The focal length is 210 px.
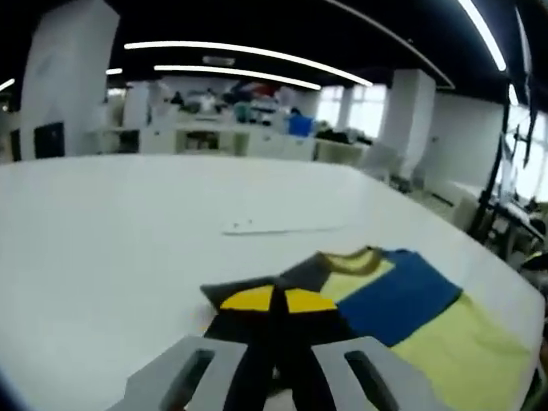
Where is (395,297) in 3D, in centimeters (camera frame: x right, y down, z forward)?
(18.1, 14.0, 26.0)

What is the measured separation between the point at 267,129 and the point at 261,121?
309.4 cm

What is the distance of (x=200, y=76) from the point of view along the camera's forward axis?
514.2 centimetres

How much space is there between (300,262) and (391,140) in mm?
4420

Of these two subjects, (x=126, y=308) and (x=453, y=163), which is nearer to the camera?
(x=126, y=308)

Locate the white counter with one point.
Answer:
[89, 252]

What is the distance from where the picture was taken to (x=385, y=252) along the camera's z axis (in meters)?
0.372

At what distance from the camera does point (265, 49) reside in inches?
145.75

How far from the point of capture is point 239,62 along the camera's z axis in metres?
5.031

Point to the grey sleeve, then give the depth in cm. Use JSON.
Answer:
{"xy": [301, 275], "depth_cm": 30.0}

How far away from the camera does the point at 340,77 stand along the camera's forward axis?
17.354ft

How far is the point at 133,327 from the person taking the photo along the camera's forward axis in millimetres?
169

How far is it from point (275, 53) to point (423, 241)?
4853 mm

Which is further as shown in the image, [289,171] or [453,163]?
[453,163]

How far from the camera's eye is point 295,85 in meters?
5.838

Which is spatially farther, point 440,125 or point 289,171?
point 440,125

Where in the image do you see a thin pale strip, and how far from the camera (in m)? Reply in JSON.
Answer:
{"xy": [282, 227], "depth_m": 0.428}

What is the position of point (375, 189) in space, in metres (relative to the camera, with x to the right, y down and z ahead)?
(0.410, -0.063, 0.790)

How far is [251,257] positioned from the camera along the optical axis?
1.080ft

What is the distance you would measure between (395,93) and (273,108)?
11.318ft

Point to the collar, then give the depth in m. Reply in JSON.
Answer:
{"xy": [348, 257], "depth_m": 0.352}
